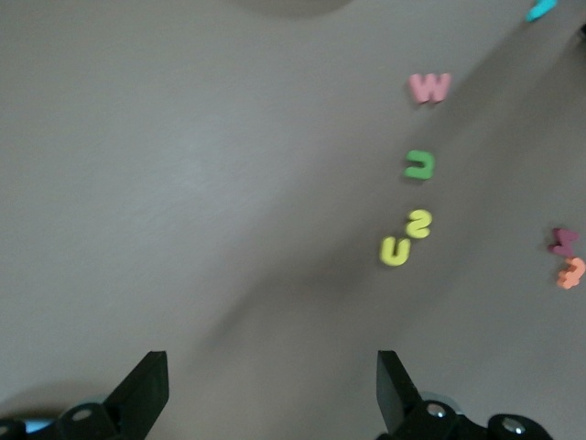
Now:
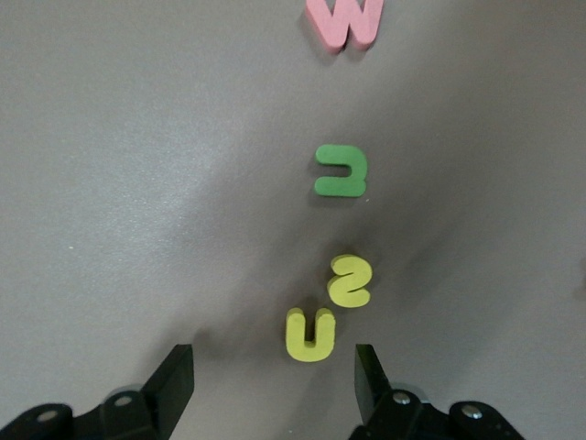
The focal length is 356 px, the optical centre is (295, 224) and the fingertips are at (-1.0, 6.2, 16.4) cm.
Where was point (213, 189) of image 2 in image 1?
[337, 170]
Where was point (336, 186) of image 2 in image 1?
[416, 172]
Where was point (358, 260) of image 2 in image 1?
[425, 212]
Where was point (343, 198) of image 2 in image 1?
[419, 179]
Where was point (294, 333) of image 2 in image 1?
[386, 248]
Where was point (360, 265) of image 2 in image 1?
[426, 214]
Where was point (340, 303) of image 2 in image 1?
[412, 235]
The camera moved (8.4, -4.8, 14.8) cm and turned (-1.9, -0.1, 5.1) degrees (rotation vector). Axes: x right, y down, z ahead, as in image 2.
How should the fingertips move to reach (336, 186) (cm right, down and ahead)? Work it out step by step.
In image 1: (416, 172)
Lens distortion: small
With the camera's turn undone = (416, 172) rotated by (1.9, 0.1, -5.1) degrees = (412, 149)
Disparity in x = 412 - 336 = 76 px
Pixels from centre = 412 - 295 = 117 px
Depth = (focal length × move right - pixels from centre × move ahead) / disparity = (356 × 8.4 - 117 × 14.8) / 76 = (2990.4 - 1731.6) / 76 = 1258.8 / 76 = 16.6 cm
Right of the camera = (x - centre x) × depth / focal length = (336 - 295) × 16.6 / 356 = 1.9 cm
Down from the camera = (y - centre y) × depth / focal length = (186 - 224) × 16.6 / 356 = -1.8 cm
Offset = (right, down, depth) - fingertips = (1.9, -1.8, 16.6) - (-1.0, 6.2, 16.4) = (2.9, -8.0, 0.2) cm
Is that point where the fingertips would close? no
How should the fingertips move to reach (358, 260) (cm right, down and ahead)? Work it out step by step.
In image 1: (425, 212)
Lens distortion: small
With the camera's turn undone = (425, 212) rotated by (1.9, 0.1, -5.1) degrees = (424, 189)
Disparity in y = 189 - 260 = -71 px
Pixels from centre = 189 - 224 = -35 px
Depth = (focal length × move down - pixels from centre × move ahead) / disparity = (356 × (-4.8) - (-35) × 14.8) / (-71) = (-1708.8 - (-518)) / (-71) = -1190.8 / (-71) = 16.8 cm
Right of the camera = (x - centre x) × depth / focal length = (358 - 295) × 16.8 / 356 = 3.0 cm
Down from the camera = (y - centre y) × depth / focal length = (260 - 224) × 16.8 / 356 = 1.7 cm
Offset = (right, down, depth) - fingertips = (3.0, 1.7, 16.8) - (-1.0, 6.2, 16.4) = (4.0, -4.5, 0.4) cm
Is that point where the fingertips would close? no
